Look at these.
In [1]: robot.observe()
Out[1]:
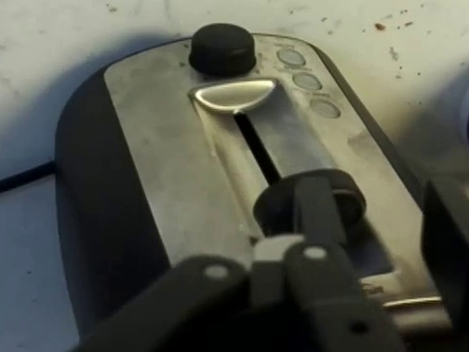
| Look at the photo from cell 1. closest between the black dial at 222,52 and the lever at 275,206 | the lever |
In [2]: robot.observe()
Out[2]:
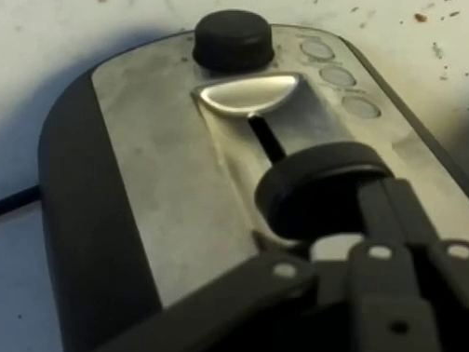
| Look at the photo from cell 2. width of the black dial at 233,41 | 2.7cm |
